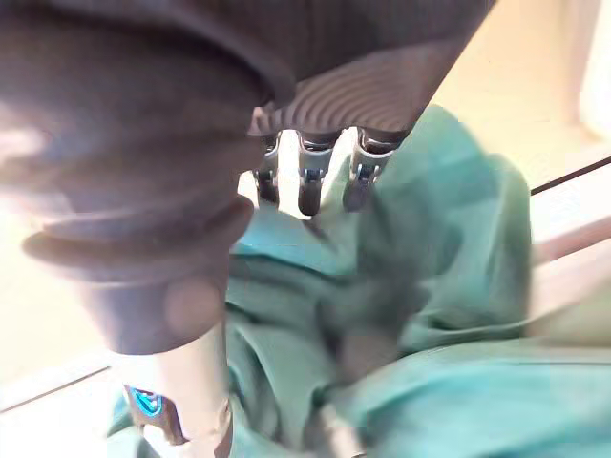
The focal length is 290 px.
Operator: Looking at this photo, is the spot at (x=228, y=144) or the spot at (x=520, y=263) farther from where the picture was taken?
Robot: Looks like the spot at (x=520, y=263).
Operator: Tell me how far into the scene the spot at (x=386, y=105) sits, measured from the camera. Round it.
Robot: Maybe 9 centimetres.
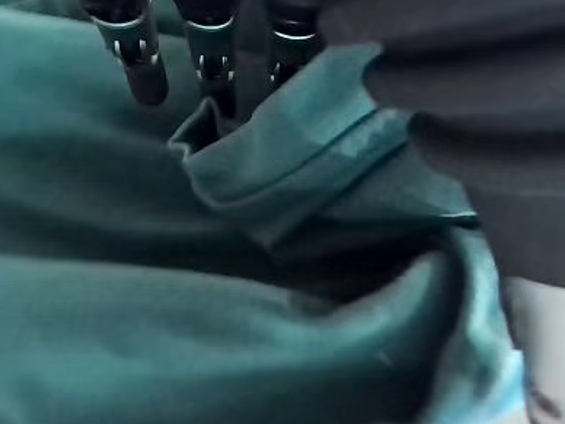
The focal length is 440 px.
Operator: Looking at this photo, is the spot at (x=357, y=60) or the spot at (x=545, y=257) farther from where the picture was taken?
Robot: Looks like the spot at (x=357, y=60).
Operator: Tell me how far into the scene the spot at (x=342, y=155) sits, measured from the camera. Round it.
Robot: Maybe 12 centimetres.
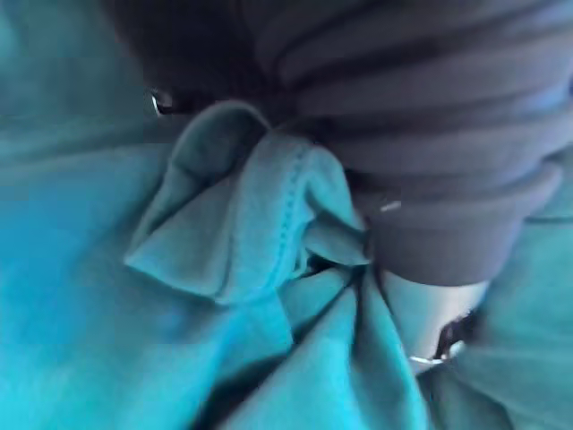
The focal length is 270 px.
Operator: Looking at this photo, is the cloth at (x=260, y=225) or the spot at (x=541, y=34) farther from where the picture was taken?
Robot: Looks like the spot at (x=541, y=34).
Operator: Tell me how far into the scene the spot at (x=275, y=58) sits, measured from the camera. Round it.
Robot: Maybe 7 centimetres.
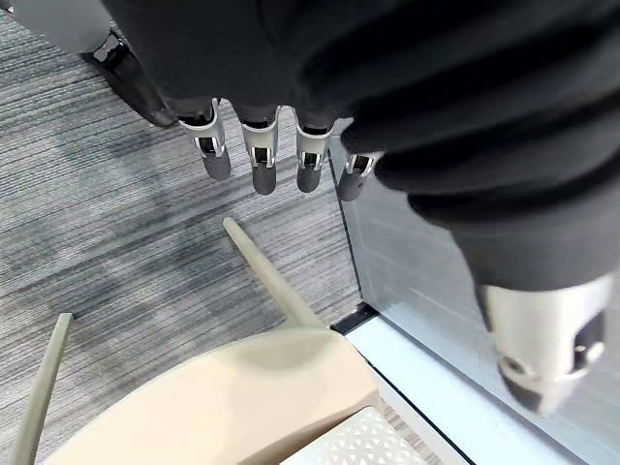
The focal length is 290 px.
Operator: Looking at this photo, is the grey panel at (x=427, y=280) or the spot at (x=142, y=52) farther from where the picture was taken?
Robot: Looks like the grey panel at (x=427, y=280).
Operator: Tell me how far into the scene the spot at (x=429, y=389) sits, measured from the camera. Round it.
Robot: Maybe 64 centimetres.
